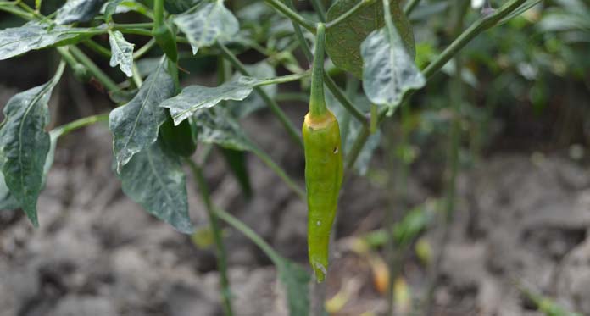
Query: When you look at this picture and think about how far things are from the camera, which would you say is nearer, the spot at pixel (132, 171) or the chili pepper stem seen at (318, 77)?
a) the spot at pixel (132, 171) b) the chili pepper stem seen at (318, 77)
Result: b) the chili pepper stem seen at (318, 77)
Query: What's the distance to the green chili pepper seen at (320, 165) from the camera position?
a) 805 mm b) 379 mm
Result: b) 379 mm
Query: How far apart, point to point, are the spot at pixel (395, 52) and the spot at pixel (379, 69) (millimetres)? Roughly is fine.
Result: 9 mm.
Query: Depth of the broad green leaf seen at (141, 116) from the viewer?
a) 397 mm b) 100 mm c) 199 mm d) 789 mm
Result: a) 397 mm
